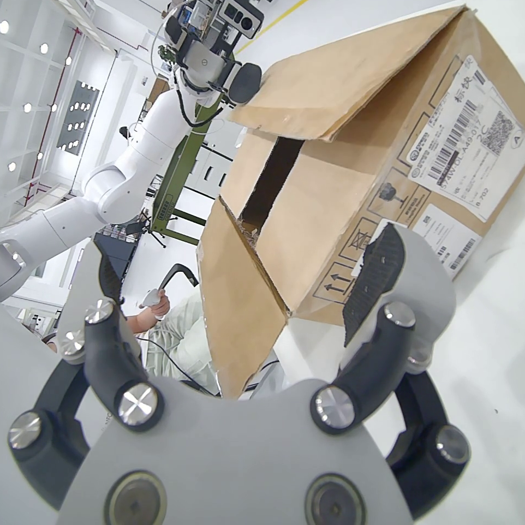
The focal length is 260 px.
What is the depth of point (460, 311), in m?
0.233
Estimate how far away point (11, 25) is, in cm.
423.4
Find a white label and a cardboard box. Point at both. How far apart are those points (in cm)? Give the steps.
White label: pixel (470, 151), depth ≈ 18.0 cm
Cardboard box: pixel (415, 121), depth ≈ 15.9 cm
Offset in the image plane ≈ 6.0 cm
Depth offset = 18.0 - 15.9 = 2.1 cm
Straight-line distance = √(offset in the image plane² + depth offset²) = √(6.0² + 2.1²) = 6.4 cm
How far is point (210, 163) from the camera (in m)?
2.234
